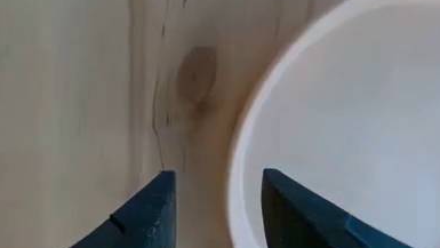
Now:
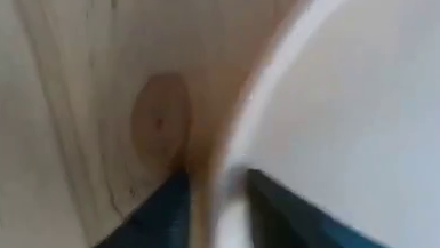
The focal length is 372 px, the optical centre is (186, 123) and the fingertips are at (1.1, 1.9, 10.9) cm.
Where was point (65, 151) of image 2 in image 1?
[133, 81]
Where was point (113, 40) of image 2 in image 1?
[179, 21]
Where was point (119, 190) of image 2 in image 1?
[159, 117]
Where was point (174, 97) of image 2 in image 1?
[207, 64]
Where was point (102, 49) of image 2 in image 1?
[171, 25]
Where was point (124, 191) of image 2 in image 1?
[162, 118]
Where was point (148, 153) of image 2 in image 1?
[183, 95]
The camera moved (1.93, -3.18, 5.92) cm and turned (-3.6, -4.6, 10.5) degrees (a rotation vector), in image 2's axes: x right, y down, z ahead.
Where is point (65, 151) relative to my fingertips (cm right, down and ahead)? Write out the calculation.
Same point in image 1: (133, 81)
Lens distortion: small
Corrected for the turn = (133, 81) rotated by (3.6, 4.6, -10.5) degrees = (154, 65)
Disparity in x = 154 - 65 = 89 px
Pixels from centre = 154 - 186 = -32 px
Depth = (focal length · move right - pixels from centre · move ahead) / disparity = (372 · 1.93 - (-32) · 5.92) / 89 = (717.96 - (-189.44)) / 89 = 907.4 / 89 = 10.2 cm
Right of the camera = (x - centre x) · depth / focal length = (65 - 186) · 10.2 / 372 = -3.3 cm
Down from the camera = (y - centre y) · depth / focal length = (151 - 123) · 10.2 / 372 = 0.8 cm
Offset = (right, down, depth) - fingertips = (-3.3, 0.8, 10.2) - (1.1, 1.9, 10.9) = (-4.4, -1.1, -0.7) cm
Is that point where the fingertips would close? maybe
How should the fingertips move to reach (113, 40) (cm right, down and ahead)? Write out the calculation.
Same point in image 1: (179, 21)
Lens distortion: small
Corrected for the turn = (179, 21) rotated by (3.6, 4.6, -10.5) degrees = (188, -4)
Disparity in x = 188 - 113 = 75 px
Pixels from centre = 188 - 186 = 2 px
Depth = (focal length · move right - pixels from centre · move ahead) / disparity = (372 · 1.93 - 2 · 5.92) / 75 = (717.96 - 11.84) / 75 = 706.12 / 75 = 9.4 cm
Right of the camera = (x - centre x) · depth / focal length = (113 - 186) · 9.4 / 372 = -1.8 cm
Down from the camera = (y - centre y) · depth / focal length = (40 - 123) · 9.4 / 372 = -2.1 cm
Offset = (right, down, depth) - fingertips = (-1.8, -2.1, 9.4) - (1.1, 1.9, 10.9) = (-2.9, -4.0, -1.5) cm
Is that point where the fingertips would close? no
